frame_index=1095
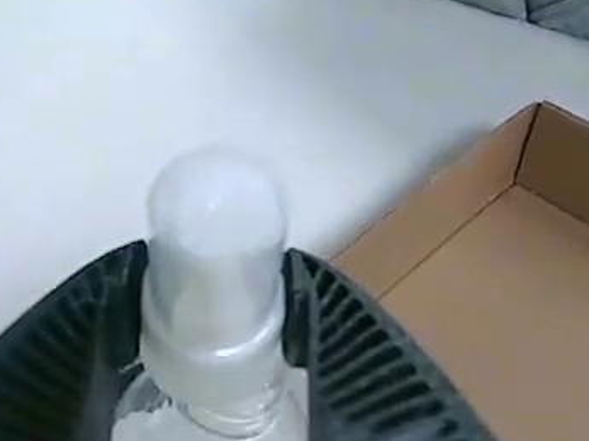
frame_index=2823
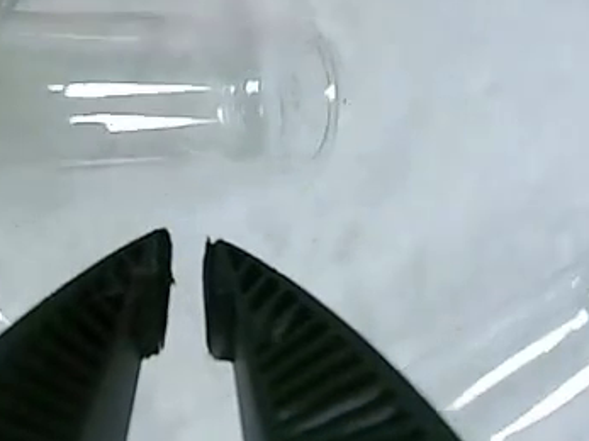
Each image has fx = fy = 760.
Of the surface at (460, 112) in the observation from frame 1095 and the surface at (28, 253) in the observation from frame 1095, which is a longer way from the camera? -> Between the surface at (460, 112) in the observation from frame 1095 and the surface at (28, 253) in the observation from frame 1095, the one lying at greater depth is the surface at (460, 112) in the observation from frame 1095.
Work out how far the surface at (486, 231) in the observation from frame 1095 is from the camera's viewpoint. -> The surface at (486, 231) in the observation from frame 1095 has a depth from the camera of 42.8 centimetres.
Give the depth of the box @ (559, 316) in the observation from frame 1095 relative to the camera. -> The range from the camera to the box @ (559, 316) in the observation from frame 1095 is 39.0 centimetres.
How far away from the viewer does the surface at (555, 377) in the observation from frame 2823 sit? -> The z-distance from the camera to the surface at (555, 377) in the observation from frame 2823 is 26.4 centimetres.
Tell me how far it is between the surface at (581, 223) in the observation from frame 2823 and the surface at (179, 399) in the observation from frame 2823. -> From the surface at (581, 223) in the observation from frame 2823 to the surface at (179, 399) in the observation from frame 2823 it is 15.4 centimetres.
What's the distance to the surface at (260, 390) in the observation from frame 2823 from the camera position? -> Seen from the camera, the surface at (260, 390) in the observation from frame 2823 lies at a depth of 10.3 centimetres.
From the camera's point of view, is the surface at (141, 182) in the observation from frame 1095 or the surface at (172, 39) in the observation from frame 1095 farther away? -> Of the surface at (172, 39) in the observation from frame 1095 and the surface at (141, 182) in the observation from frame 1095, the one farther from the camera is the surface at (172, 39) in the observation from frame 1095.
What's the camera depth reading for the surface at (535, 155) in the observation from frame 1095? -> Relative to the camera, the surface at (535, 155) in the observation from frame 1095 sits at a depth of 43.1 centimetres.
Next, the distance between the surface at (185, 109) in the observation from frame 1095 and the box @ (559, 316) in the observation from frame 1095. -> The direct distance between the surface at (185, 109) in the observation from frame 1095 and the box @ (559, 316) in the observation from frame 1095 works out to 24.7 centimetres.
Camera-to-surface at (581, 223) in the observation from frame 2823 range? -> The surface at (581, 223) in the observation from frame 2823 has a depth from the camera of 27.6 centimetres.
